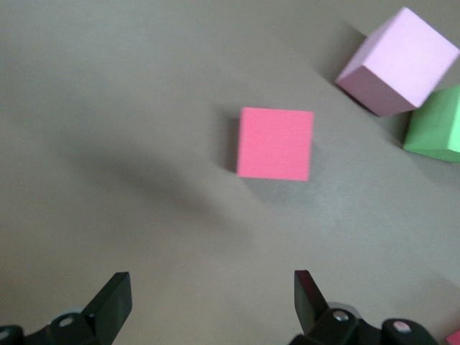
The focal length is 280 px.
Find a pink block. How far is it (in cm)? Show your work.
Position in the image: (275, 136)
Opposite edges: (239, 141), (310, 146)
Span in the image = √((310 − 239)² + (146 − 141)²) = 71 px
True span ≈ 6.1 cm
Depth = focal length × true span ÷ span in the image = 280 × 6.1 ÷ 71 = 24.1 cm
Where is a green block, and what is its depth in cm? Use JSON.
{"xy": [433, 133], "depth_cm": 26.0}
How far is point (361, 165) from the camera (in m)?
0.30
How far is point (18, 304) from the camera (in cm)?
29.8
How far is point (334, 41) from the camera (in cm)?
29.3
